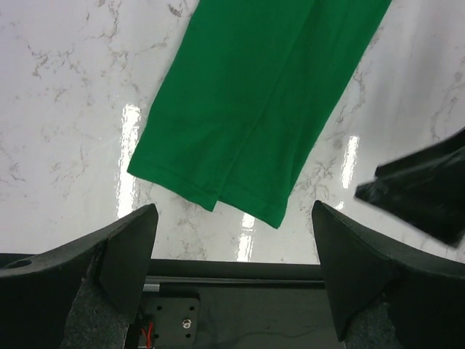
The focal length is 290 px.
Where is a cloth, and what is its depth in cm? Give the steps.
Pixel: (262, 69)
Edges: (180, 47), (326, 119)
Size in the image = √((326 − 180)² + (119 − 47)²) = 163 px
True size ≈ 18.9 cm
Depth = focal length × true size ÷ size in the image = 290 × 18.9 ÷ 163 = 33.6 cm
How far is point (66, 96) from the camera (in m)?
0.29
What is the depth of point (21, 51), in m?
0.28
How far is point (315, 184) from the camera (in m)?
0.37
